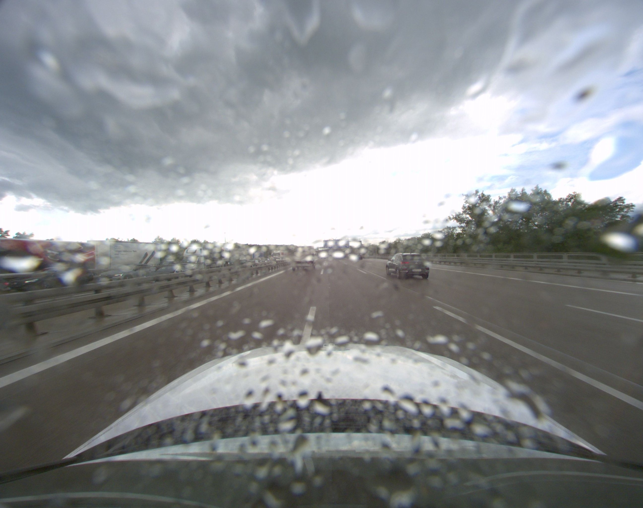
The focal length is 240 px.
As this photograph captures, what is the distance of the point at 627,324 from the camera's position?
484 cm

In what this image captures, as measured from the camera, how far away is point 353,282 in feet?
41.1

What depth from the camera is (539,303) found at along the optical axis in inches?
274

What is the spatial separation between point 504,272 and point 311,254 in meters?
15.2

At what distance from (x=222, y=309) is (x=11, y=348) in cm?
363

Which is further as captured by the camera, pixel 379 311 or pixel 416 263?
pixel 416 263

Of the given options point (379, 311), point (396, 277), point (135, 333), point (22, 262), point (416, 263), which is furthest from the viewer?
point (22, 262)

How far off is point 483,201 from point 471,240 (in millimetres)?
10962

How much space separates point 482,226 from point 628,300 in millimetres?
37461

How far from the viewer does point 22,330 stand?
185 inches

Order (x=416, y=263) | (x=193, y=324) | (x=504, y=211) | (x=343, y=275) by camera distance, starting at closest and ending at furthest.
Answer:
(x=193, y=324) < (x=416, y=263) < (x=343, y=275) < (x=504, y=211)

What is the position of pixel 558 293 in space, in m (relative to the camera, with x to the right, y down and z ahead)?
(8.16, 1.43, 8.46)

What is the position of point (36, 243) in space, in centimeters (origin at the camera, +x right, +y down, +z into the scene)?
(-2339, -72, 1941)

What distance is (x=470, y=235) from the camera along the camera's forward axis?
1768 inches

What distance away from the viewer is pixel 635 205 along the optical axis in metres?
40.7

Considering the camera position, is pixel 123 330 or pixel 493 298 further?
pixel 493 298

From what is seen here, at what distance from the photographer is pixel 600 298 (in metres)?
7.58

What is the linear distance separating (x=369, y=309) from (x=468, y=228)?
48.2m

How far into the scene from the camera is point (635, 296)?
306 inches

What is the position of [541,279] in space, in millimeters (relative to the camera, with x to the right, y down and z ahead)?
(11297, 1408, 12614)

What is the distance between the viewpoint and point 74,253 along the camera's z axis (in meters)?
22.4

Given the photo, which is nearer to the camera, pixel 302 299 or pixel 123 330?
pixel 123 330

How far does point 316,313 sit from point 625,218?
5862cm
